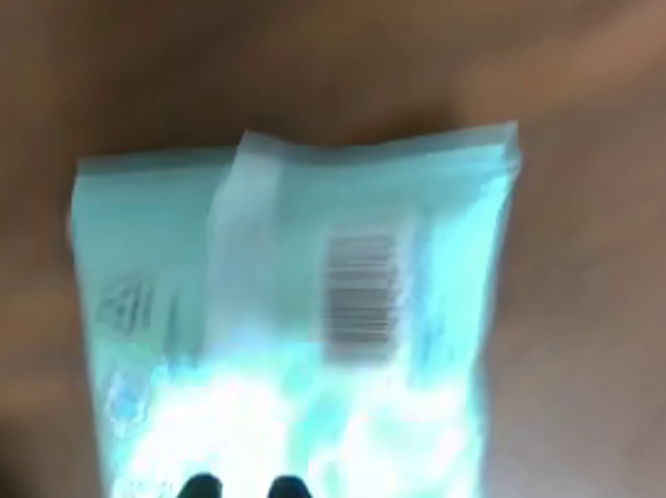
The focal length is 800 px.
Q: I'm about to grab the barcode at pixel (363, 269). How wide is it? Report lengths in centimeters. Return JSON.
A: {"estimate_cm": 1.3}
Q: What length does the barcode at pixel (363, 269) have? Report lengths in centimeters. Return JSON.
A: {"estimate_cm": 2.3}
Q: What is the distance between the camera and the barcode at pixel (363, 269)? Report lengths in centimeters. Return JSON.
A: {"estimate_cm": 13.9}
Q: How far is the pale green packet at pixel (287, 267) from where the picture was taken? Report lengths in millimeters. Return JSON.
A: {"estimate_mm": 141}
